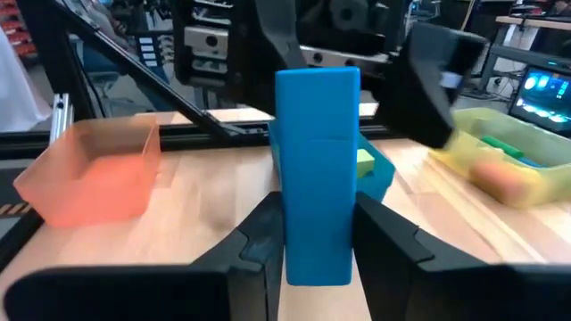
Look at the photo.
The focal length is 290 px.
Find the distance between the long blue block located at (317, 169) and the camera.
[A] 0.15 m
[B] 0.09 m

[B] 0.09 m

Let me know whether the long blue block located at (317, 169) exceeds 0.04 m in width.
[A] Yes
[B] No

[B] No

